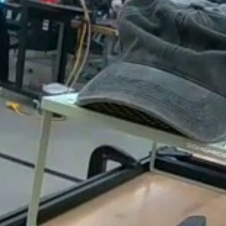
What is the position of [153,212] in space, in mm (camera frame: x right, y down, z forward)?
(56, 136, 648)

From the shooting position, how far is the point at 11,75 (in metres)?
5.274

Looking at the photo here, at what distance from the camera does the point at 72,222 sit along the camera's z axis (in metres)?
0.592

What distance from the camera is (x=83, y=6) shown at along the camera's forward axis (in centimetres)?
477.6

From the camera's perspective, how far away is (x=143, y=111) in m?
0.435

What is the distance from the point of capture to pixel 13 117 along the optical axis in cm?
430.0

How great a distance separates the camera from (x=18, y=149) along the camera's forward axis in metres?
3.524

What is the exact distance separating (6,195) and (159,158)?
6.781 feet

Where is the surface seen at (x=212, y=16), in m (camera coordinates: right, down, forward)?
(0.112, -0.109, 0.532)

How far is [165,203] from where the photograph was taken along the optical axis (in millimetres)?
689

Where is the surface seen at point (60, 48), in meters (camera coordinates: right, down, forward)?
(-0.481, -0.627, 5.030)

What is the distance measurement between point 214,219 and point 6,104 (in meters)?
4.203

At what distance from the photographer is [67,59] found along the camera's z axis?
5139 mm

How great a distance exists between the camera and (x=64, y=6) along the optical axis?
4710mm
